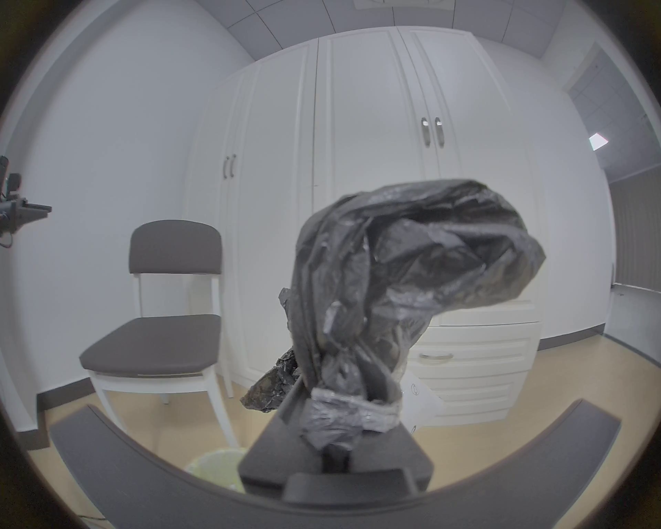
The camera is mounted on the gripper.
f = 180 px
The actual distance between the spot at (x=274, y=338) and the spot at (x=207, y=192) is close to 742 millimetres.
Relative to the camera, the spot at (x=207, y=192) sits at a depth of 718 millimetres.
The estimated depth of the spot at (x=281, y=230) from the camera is 604 millimetres.
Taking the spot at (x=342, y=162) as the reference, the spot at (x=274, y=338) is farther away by 117 millimetres.
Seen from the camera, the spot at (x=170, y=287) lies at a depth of 897 millimetres.
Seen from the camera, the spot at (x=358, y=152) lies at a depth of 509 millimetres.
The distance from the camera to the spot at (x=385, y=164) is 488 millimetres.
